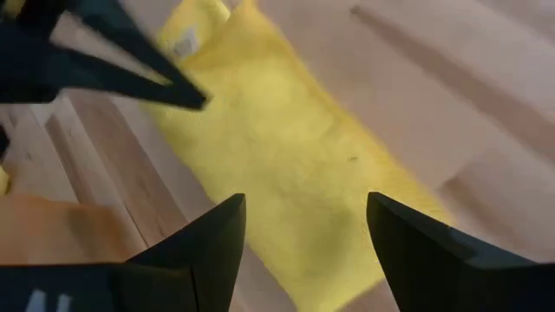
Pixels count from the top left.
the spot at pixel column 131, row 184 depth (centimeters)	23.4
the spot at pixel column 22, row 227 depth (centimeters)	18.0
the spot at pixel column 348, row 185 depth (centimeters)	15.9
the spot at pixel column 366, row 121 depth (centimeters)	16.5
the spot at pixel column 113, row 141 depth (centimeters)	25.0
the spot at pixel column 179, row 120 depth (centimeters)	21.1
